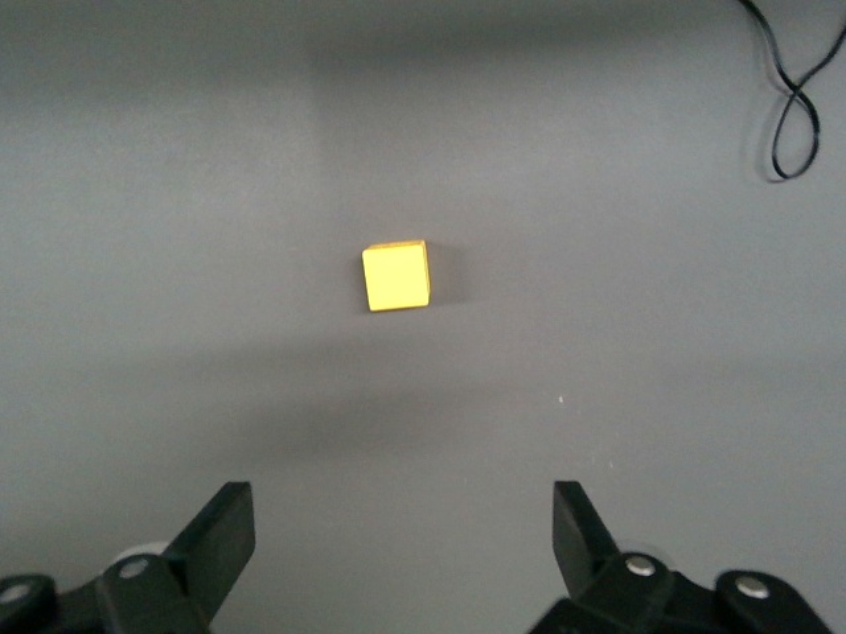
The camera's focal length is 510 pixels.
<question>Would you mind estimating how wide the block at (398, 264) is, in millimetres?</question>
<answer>Looks like 52 mm.</answer>
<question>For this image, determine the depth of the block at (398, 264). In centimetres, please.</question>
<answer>Around 42 cm.</answer>
